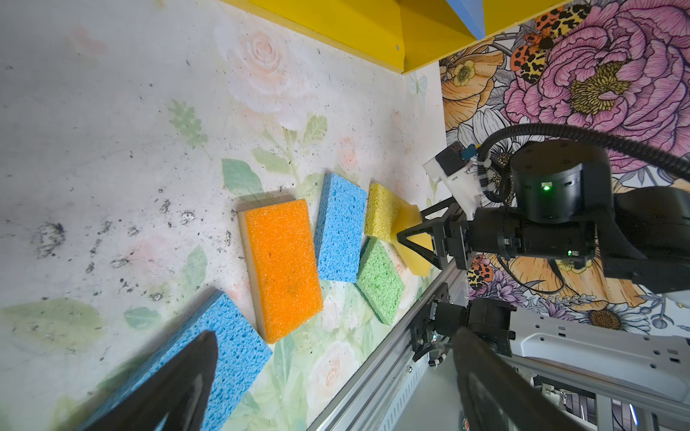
[request] Numbering the items starting from the image's left edge, which gets number 1, the green sponge seen at <379, 282> or the orange rectangular sponge seen at <274, 228>?
[reply] the orange rectangular sponge
[request] Suppose a radar at the camera lens pinged once. Would the echo off the orange rectangular sponge seen at <274, 228> arrive before the echo off the green sponge seen at <379, 282>?
[reply] yes
[request] Starting your eye at the orange rectangular sponge seen at <274, 228> in the image and moving it to the green sponge seen at <379, 282>, does your gaze move left or right?
[reply] right
[request] If pixels are streamed from the bottom row upward, does the blue sponge seen at <343, 198> arrive before the green sponge seen at <379, 282>?
[reply] no
[request] Sorting by position in the frame with the highest in the image listed first, which of the blue sponge seen at <343, 198> or the green sponge seen at <379, 282> comes first?
[reply] the blue sponge
